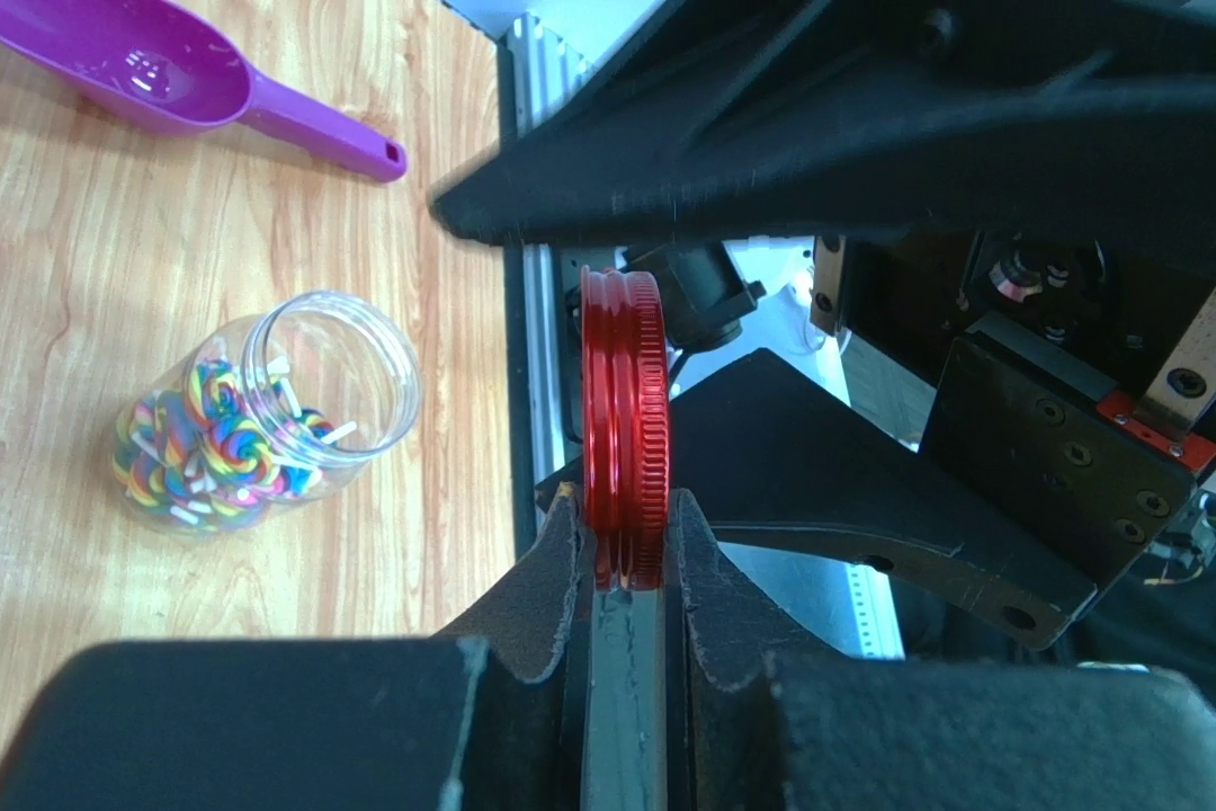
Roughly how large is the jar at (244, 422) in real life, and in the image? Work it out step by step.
True size ≈ 13.1 cm
Endpoints: (114, 476), (413, 354)
Size in pixels = √((413 − 114)² + (476 − 354)²) = 323 px
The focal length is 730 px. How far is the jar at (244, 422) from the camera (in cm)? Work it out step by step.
Distance from the camera = focal length × true size ÷ size in pixels = 730 × 13.1 ÷ 323 = 29.6 cm
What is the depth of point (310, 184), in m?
0.422
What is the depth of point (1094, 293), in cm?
13.7
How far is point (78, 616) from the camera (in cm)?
27.8
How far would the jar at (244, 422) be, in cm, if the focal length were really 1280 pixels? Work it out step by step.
Distance from the camera = focal length × true size ÷ size in pixels = 1280 × 13.1 ÷ 323 = 51.9 cm
